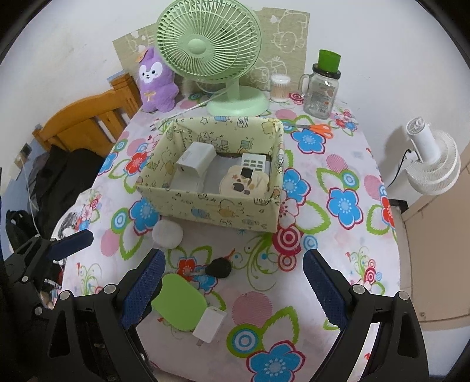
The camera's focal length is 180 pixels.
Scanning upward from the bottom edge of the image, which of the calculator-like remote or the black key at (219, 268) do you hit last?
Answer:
The calculator-like remote.
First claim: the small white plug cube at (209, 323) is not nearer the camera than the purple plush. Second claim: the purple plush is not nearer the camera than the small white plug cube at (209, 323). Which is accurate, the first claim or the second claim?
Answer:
The second claim.
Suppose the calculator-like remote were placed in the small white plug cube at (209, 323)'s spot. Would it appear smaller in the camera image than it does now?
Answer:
No.
